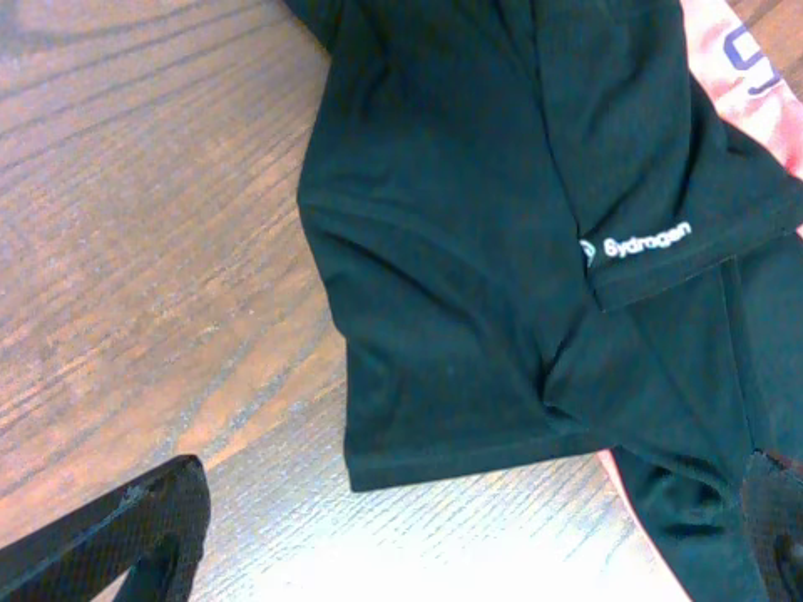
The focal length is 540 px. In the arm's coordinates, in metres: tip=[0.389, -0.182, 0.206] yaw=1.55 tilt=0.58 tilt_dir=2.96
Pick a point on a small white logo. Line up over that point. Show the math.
Small white logo: pixel (589, 253)
Going straight down, the gripper lands at: (434, 415)
Offset right in the picture: about 0.085 m
Offset up in the picture: about 0.089 m
Picture right, in the arm's axes = (cos(yaw), sin(yaw)) = (cos(1.55), sin(1.55)) = (0.021, 1.000)
Picture up, in the arm's axes = (-sin(yaw), cos(yaw)) = (-1.000, 0.021)
Move = offset right * picture right + offset up * picture up = 0.085 * (0.021, 1.000) + 0.089 * (-1.000, 0.021) = (-0.087, 0.087) m
New position = tip + move = (0.389, -0.182) + (-0.087, 0.087) = (0.302, -0.095) m
Length of the move = sqrt((-0.087)^2 + 0.087^2) = 0.123 m
Already lined up (within 0.02 m)? 0.123 >= 0.02, so no
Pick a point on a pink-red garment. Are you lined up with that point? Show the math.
Pink-red garment: pixel (777, 101)
Going straight down, the gripper lands at: (434, 415)
Offset right in the picture: about 0.212 m
Offset up in the picture: about 0.191 m
Picture right, in the arm's axes = (cos(yaw), sin(yaw)) = (cos(1.55), sin(1.55)) = (0.021, 1.000)
Picture up, in the arm's axes = (-sin(yaw), cos(yaw)) = (-1.000, 0.021)
Move = offset right * picture right + offset up * picture up = 0.212 * (0.021, 1.000) + 0.191 * (-1.000, 0.021) = (-0.187, 0.216) m
New position = tip + move = (0.389, -0.182) + (-0.187, 0.216) = (0.202, 0.034) m
Length of the move = sqrt((-0.187)^2 + 0.216^2) = 0.286 m
Lined up (within 0.02 m)? 0.286 >= 0.02, so no
